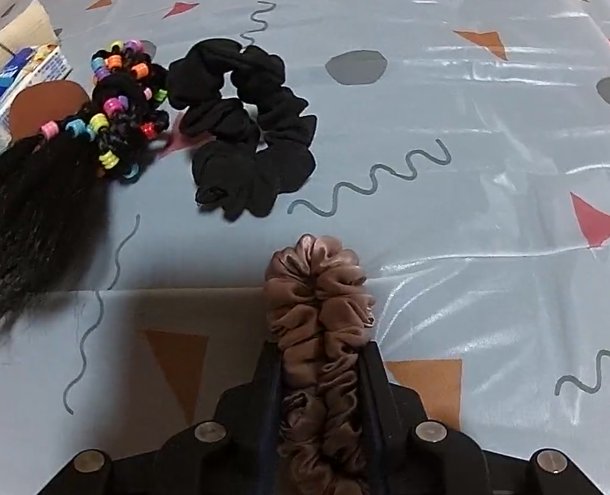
distance the point at column 594, row 473 to the black scrunchie located at column 249, row 130 ... 179 millimeters.
depth margin the point at column 467, row 140 over the point at column 594, row 473 ... 65 millimeters.
lens-to-point at column 405, row 494 distance ... 64 millimeters.
depth at the point at column 409, row 241 ... 138 millimeters.
direct distance the point at column 409, row 241–the point at column 467, row 140 ... 55 millimeters.
depth of the point at column 385, row 414 ... 84 millimeters.
